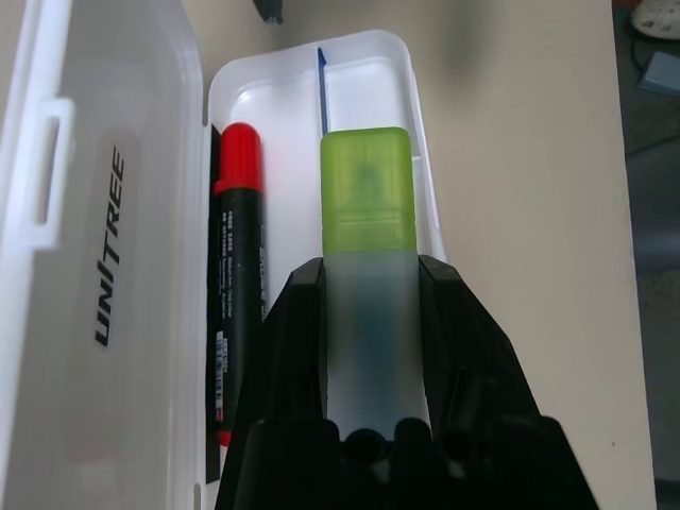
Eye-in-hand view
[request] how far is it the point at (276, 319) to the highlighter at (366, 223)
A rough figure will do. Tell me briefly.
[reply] ~35 mm
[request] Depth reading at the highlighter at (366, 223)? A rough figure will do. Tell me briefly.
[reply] 107 mm or so.
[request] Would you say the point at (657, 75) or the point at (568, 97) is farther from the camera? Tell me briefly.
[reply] The farther one is the point at (657, 75).
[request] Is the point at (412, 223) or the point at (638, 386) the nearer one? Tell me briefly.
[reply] Closer: the point at (412, 223)
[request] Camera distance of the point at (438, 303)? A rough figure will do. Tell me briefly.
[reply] Looks like 90 mm.
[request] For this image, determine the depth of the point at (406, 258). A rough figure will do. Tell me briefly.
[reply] 104 mm or so.
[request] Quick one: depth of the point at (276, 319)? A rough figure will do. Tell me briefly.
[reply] The camera is 88 mm from the point at (276, 319).
